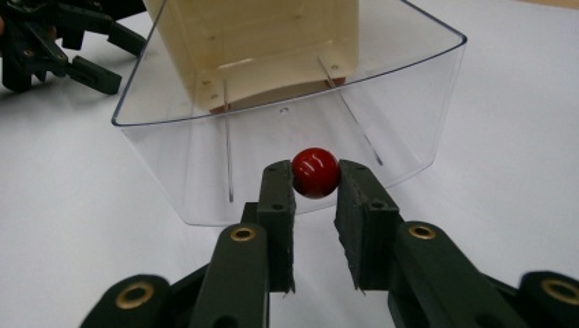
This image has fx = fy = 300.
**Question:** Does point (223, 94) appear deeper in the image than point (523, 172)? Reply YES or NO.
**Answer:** YES

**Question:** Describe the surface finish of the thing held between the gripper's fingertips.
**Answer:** It is smooth and glossy, with light reflecting off it.

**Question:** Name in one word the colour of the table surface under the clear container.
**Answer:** White

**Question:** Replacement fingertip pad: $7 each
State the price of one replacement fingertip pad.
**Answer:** One replacement fingertip pad costs $7.

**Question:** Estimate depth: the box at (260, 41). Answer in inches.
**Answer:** 10.3

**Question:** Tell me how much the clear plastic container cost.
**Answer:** I can't tell what it cost from a photo.

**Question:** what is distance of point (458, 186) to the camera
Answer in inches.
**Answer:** 6.1

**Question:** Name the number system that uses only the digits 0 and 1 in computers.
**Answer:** The binary system

